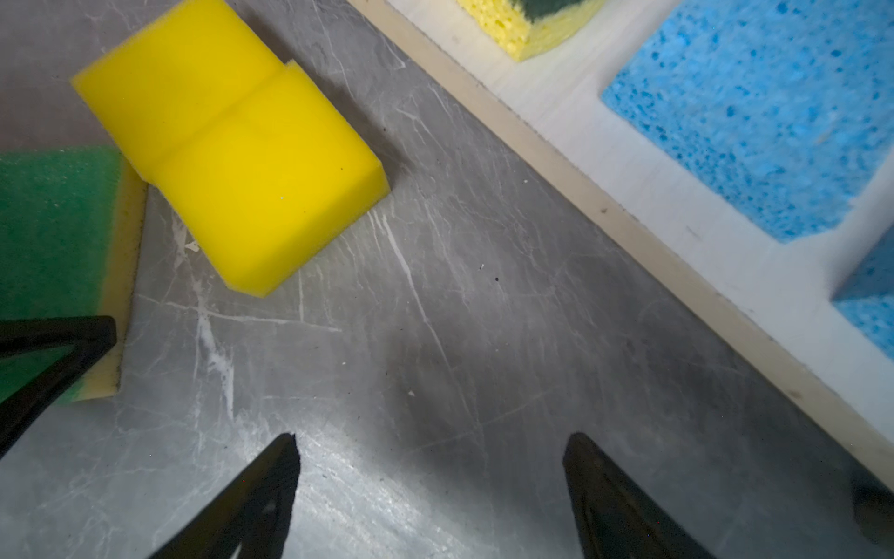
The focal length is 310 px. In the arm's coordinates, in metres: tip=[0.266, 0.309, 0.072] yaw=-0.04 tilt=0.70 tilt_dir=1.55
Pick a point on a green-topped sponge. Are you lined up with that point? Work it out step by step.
Green-topped sponge: at (72, 194)
Spot straight below the gripper: (435, 411)
Gap right in the image ≈ -0.176 m
Gap up in the image ≈ 0.096 m
Image right, in the arm's axes = (cos(yaw), sin(yaw)) = (cos(-0.04), sin(-0.04)) = (0.999, -0.040)
Image up, in the arm's axes = (-sin(yaw), cos(yaw)) = (0.040, 0.999)
Move = gap right × image right + gap up × image up = -0.176 × (0.999, -0.040) + 0.096 × (0.040, 0.999) = (-0.172, 0.103) m
Goal = tip + move = (0.266, 0.309) + (-0.172, 0.103) = (0.094, 0.412) m
Length of the move = √((-0.172)² + 0.103²) = 0.200 m
Lined up (within 0.02 m)? 0.200 ≥ 0.02, so no
